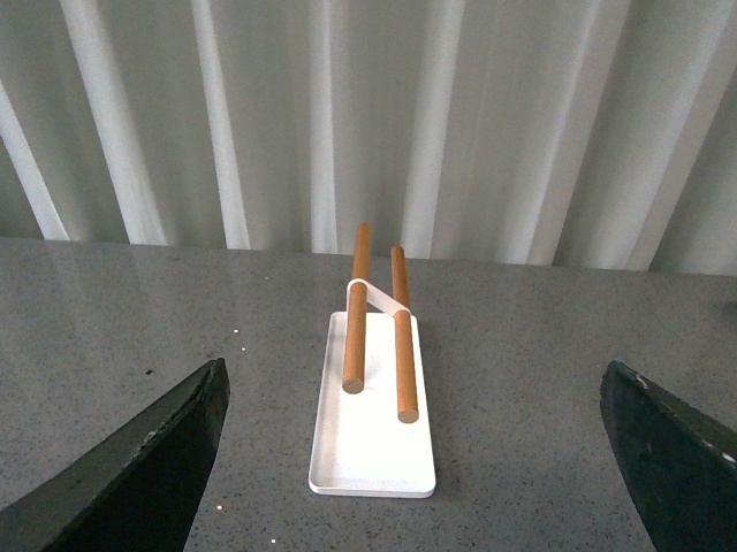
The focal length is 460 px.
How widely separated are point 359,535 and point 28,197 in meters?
0.715

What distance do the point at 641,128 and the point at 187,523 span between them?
2.397 feet

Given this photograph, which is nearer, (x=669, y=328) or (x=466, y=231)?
(x=669, y=328)

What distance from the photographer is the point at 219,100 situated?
0.597 metres

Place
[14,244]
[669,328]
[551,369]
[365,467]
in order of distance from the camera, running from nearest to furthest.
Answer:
[365,467], [551,369], [669,328], [14,244]

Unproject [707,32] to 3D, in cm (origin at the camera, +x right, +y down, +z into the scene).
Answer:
(40.7, -30.1, 54.7)

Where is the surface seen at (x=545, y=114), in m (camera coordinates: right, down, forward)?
(0.240, -0.229, 0.617)

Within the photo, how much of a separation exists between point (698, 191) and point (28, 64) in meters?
0.981

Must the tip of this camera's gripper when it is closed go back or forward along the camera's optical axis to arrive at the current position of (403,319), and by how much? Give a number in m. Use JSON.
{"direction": "forward", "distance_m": 0.296}

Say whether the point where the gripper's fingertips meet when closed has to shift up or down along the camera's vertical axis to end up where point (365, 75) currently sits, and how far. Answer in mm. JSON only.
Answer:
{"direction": "up", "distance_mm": 293}

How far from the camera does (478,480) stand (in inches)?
15.50

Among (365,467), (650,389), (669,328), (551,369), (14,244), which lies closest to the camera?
(650,389)

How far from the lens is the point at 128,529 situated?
0.066m

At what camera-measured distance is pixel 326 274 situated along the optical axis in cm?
68.6

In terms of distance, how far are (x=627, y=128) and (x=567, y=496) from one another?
512 mm

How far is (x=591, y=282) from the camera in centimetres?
69.9

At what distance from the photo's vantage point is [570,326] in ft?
1.964

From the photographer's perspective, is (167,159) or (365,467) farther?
(167,159)

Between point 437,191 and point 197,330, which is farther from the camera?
point 437,191

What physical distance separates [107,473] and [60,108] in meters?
0.772

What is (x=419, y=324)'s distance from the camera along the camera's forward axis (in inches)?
23.10

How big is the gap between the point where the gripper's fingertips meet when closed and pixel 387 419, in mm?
360

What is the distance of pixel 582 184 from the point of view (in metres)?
0.703

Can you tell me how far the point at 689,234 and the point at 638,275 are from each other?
0.384 feet

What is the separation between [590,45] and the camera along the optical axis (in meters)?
0.549

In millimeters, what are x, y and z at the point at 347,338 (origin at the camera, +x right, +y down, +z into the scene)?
(-15, 41, 340)

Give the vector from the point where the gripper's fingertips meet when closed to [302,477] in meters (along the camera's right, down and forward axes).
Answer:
(-0.065, 0.145, 0.288)
